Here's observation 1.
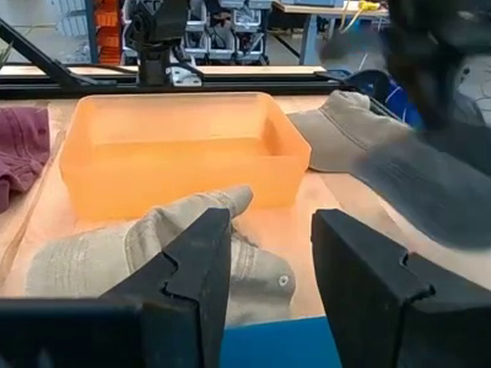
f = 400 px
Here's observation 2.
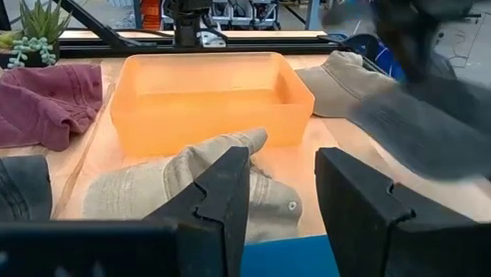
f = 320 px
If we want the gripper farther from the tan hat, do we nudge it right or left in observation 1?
right

